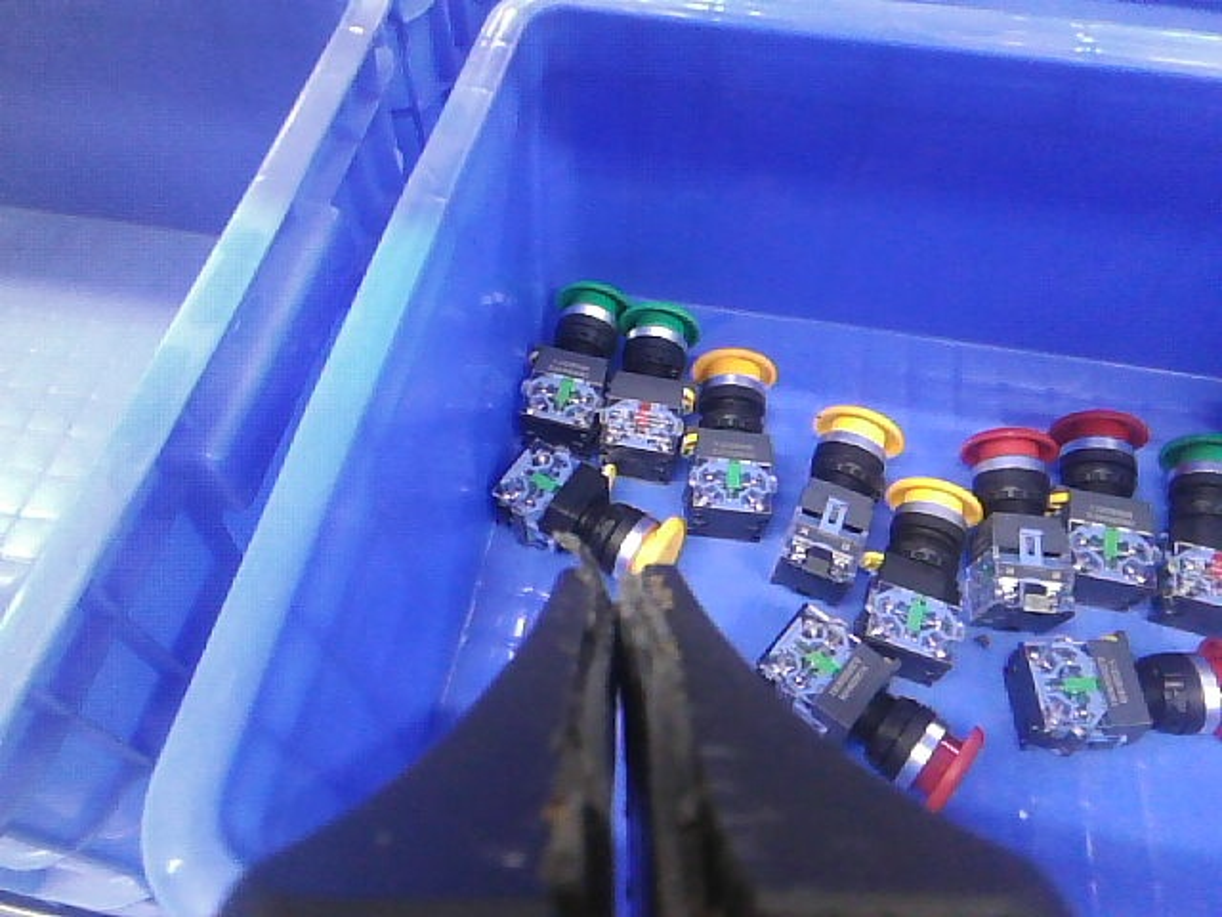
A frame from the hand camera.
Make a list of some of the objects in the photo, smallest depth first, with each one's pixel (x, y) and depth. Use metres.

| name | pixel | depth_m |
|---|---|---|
| blue plastic bin | [951, 222] | 0.396 |
| blue plastic bin | [195, 197] | 0.471 |

